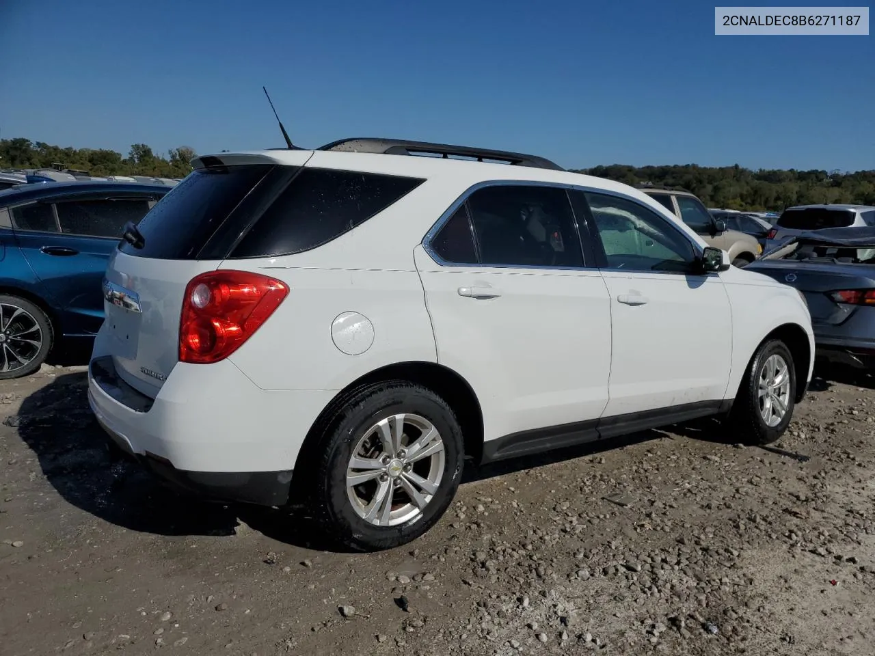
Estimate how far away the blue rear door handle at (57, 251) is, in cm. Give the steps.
Edges: (40, 250), (78, 251)
True span ≈ 31.5 cm
Span in the image = sqrt((78 - 40)^2 + (251 - 250)^2) = 38 px
Focal length ≈ 730 px
Depth = focal length * true span / span in the image = 730 * 31.5 / 38 = 605.1 cm
